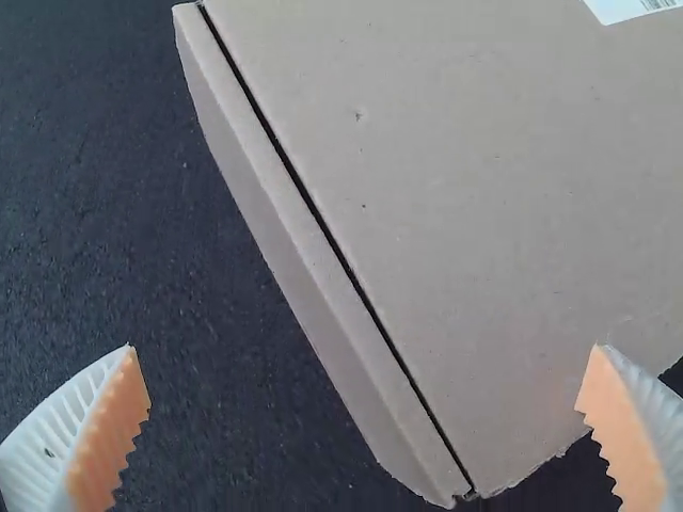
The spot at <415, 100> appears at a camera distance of 12 centimetres.
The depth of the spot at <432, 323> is 12 centimetres.
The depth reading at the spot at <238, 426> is 19 centimetres.
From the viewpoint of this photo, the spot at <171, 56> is 21 centimetres away.
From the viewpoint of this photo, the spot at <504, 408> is 12 centimetres away.
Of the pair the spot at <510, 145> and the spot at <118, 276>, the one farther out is the spot at <118, 276>.
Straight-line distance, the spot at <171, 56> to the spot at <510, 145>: 15 centimetres.
